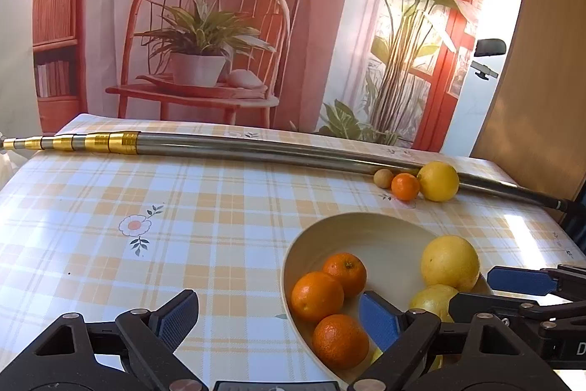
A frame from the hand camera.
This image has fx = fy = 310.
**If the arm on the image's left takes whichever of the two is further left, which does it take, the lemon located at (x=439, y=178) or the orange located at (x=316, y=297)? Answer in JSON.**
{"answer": "the orange"}

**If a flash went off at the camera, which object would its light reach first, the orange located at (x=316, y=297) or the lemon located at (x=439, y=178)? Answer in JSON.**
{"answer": "the orange"}

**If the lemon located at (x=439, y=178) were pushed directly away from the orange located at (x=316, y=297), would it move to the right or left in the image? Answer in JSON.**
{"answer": "right"}

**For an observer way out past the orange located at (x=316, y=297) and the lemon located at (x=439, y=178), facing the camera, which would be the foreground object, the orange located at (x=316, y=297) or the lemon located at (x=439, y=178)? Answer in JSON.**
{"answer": "the lemon"}

